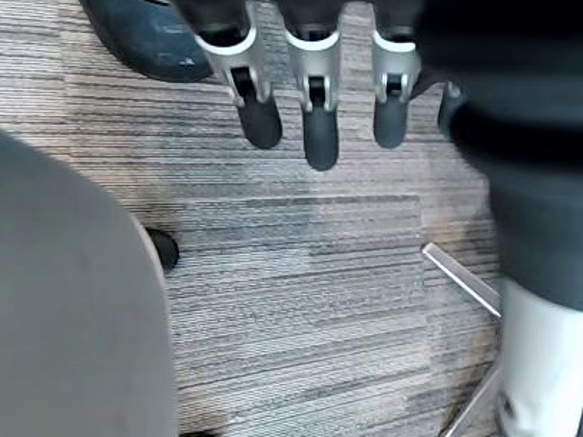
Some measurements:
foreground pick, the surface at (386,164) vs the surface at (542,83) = surface at (542,83)
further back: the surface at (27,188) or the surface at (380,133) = surface at (380,133)
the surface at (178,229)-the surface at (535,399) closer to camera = surface at (535,399)
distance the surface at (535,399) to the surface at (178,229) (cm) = 51.9
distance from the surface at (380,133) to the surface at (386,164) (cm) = 47.5
